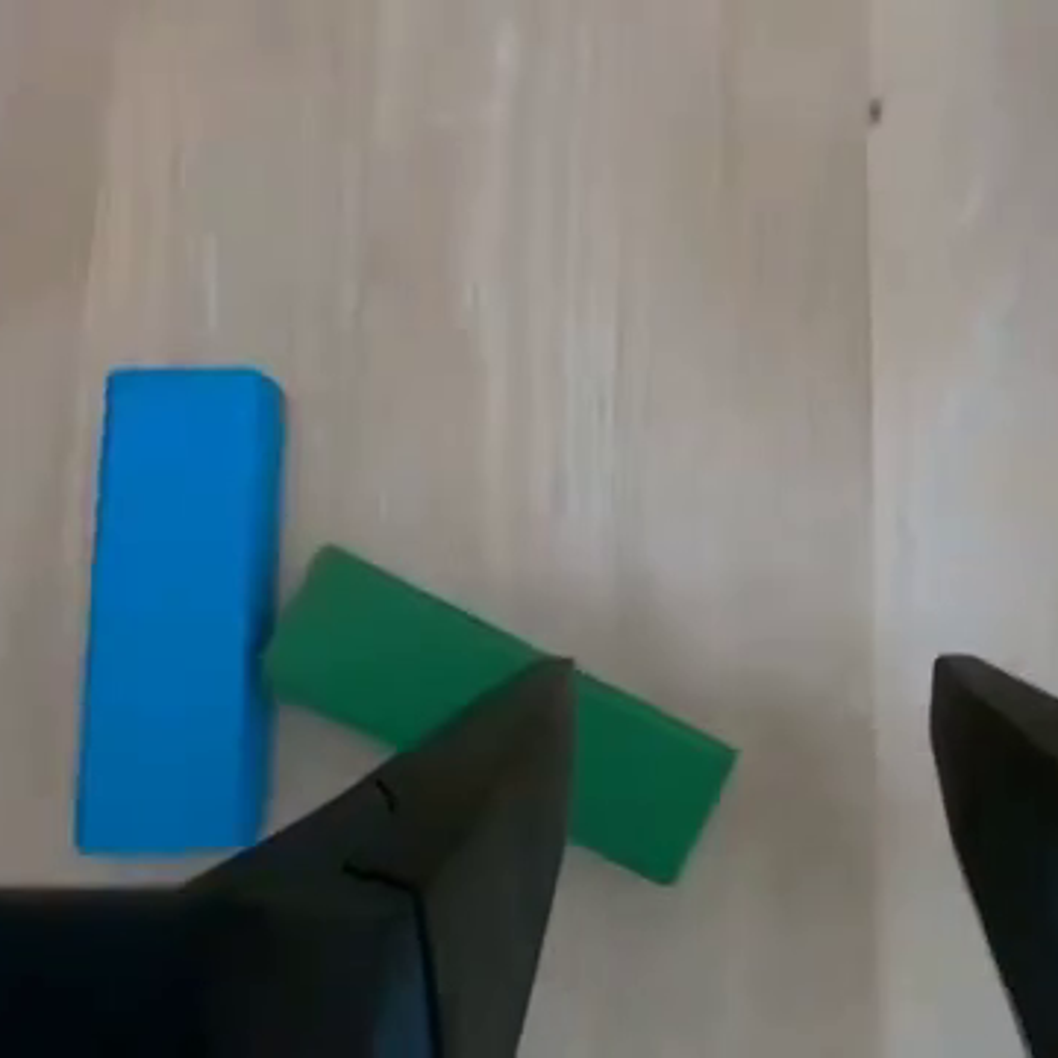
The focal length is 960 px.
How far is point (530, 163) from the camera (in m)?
0.17
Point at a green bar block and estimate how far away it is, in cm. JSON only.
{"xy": [383, 659], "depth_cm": 14.6}
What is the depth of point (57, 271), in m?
0.16
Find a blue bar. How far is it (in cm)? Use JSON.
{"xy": [174, 706], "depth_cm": 14.2}
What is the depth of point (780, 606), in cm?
16.8
